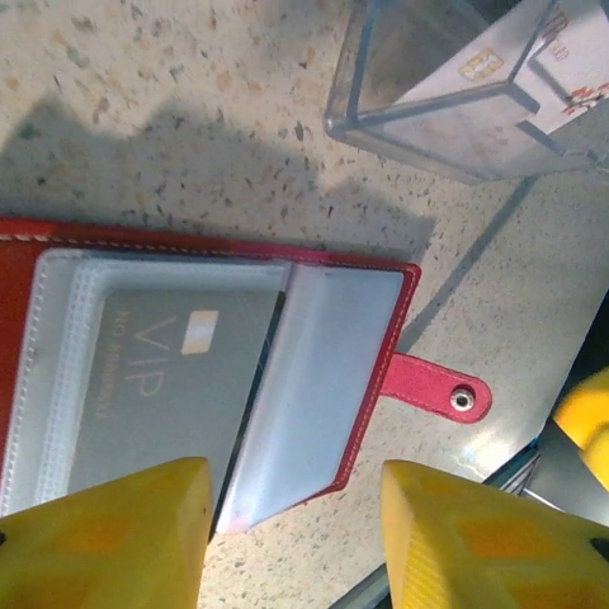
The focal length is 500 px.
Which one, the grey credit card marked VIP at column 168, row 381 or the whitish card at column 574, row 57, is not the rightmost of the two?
The grey credit card marked VIP
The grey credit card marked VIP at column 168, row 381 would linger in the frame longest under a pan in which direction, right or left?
Left
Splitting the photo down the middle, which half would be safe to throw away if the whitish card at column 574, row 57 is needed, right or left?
Left
